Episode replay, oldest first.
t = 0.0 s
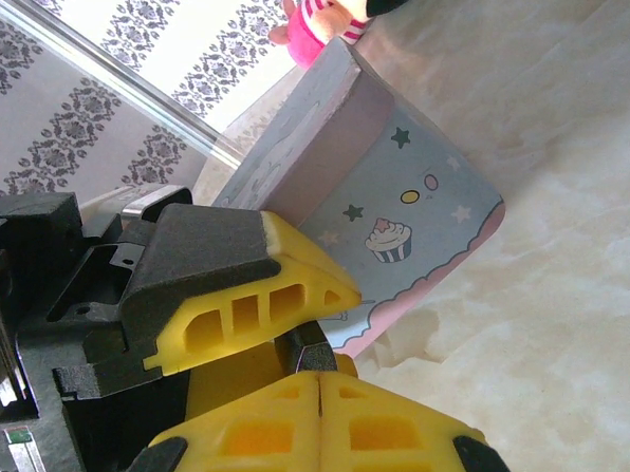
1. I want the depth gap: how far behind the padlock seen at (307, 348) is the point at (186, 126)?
0.661 m.
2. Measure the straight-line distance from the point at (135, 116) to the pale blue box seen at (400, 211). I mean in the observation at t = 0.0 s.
0.722 m.
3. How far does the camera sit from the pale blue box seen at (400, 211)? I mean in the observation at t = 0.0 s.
0.155 m.
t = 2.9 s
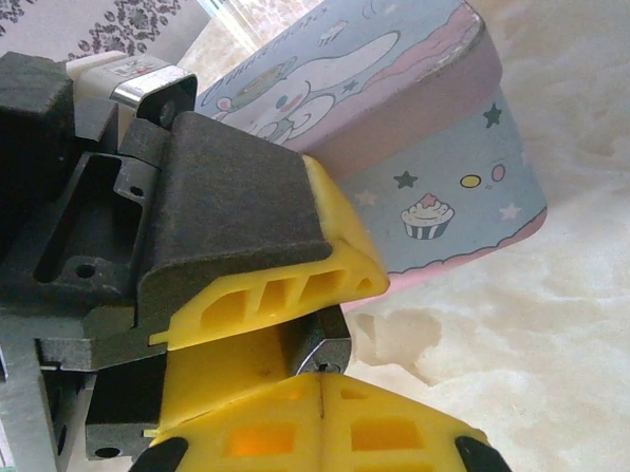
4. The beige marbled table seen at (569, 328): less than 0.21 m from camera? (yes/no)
Yes.
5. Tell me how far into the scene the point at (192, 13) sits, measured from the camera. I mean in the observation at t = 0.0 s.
0.588 m.
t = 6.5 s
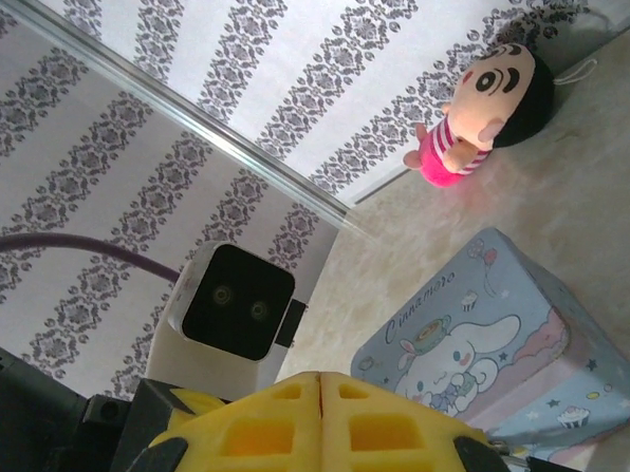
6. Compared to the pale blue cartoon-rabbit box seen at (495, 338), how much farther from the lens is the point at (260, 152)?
0.621 m.
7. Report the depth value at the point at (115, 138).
0.778 m.
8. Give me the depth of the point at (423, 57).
0.538 m.
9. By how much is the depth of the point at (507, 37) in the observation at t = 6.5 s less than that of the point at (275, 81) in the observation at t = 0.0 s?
0.186 m.
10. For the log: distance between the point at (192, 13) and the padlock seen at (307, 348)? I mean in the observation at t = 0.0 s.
0.614 m.
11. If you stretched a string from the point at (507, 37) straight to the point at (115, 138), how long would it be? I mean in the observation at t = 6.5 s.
0.676 m.
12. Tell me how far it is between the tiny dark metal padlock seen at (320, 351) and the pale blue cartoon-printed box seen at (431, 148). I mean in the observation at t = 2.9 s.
0.062 m.
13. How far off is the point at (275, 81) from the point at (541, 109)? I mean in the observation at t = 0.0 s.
0.523 m.
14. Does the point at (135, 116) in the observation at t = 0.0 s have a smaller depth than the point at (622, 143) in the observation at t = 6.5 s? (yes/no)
No.
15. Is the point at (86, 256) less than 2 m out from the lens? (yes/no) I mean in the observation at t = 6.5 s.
Yes.
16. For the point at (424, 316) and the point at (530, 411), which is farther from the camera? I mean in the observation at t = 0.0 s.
The point at (424, 316).
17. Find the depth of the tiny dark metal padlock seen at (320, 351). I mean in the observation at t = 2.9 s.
0.100 m.
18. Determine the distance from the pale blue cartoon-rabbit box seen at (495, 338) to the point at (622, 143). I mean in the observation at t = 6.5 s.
0.222 m.
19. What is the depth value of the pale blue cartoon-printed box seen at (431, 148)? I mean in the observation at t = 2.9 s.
0.114 m.
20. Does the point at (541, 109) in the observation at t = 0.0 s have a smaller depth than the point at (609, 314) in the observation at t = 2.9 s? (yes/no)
No.
